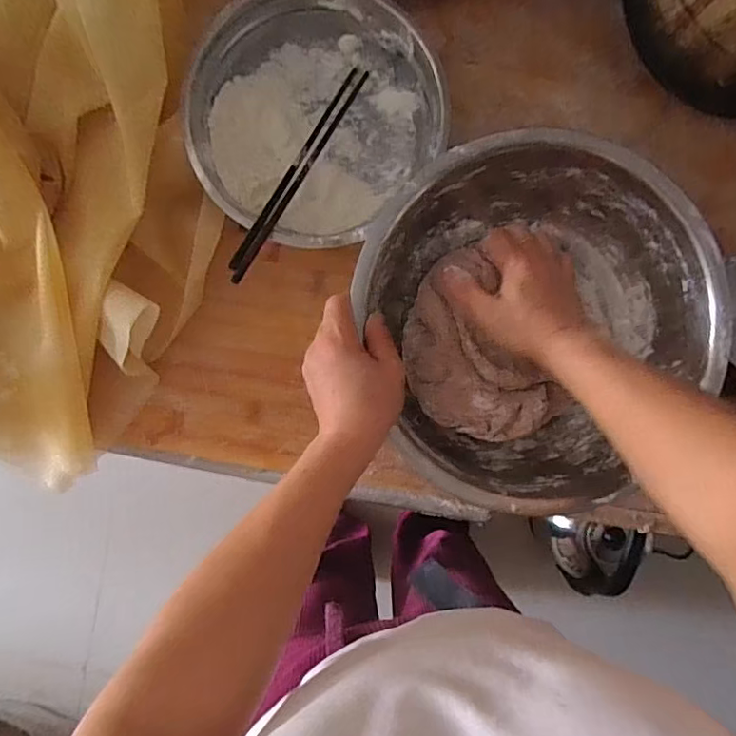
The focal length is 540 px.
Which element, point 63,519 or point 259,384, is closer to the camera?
point 259,384

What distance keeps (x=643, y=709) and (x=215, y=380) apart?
41.9 cm

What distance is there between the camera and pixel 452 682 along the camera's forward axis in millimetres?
242

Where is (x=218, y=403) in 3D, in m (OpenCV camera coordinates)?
(-0.143, 0.035, 0.518)

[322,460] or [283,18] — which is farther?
[283,18]

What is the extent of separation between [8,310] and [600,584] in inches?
42.44

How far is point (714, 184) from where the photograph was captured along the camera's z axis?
0.538 metres

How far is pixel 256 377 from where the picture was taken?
521 millimetres

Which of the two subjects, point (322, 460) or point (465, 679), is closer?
point (465, 679)

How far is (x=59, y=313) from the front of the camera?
45.3 centimetres

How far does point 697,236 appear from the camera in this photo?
437 mm

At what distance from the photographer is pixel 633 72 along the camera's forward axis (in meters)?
0.521

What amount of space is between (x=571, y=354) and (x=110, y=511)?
1217 millimetres

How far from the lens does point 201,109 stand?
476mm

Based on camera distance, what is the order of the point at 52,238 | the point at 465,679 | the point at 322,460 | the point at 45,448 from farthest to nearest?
the point at 45,448
the point at 52,238
the point at 322,460
the point at 465,679

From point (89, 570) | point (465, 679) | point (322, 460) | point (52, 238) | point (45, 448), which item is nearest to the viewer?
point (465, 679)

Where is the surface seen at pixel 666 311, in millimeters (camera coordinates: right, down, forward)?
(266, -50, 485)

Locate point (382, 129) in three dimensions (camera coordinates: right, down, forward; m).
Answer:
(0.014, -0.224, 0.526)

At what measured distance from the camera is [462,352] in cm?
47.3

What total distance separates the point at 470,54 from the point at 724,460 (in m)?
0.435

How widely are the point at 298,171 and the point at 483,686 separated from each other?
1.328 feet

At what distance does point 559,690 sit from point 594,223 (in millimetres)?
408

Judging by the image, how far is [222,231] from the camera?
0.487 metres
